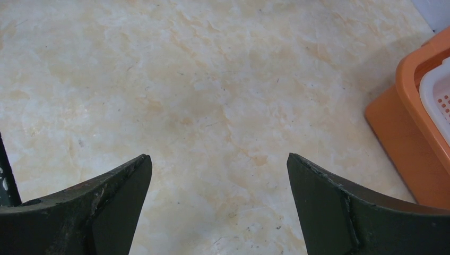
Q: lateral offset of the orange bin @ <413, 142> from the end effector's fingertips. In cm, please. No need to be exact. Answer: The left-right offset of the orange bin @ <413, 142> with respect to the end effector is 24 centimetres to the right.
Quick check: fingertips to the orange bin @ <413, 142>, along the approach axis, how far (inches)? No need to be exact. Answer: The forward offset of the orange bin @ <413, 142> from the gripper's fingertips along the gripper's pointing direction is 3 inches.
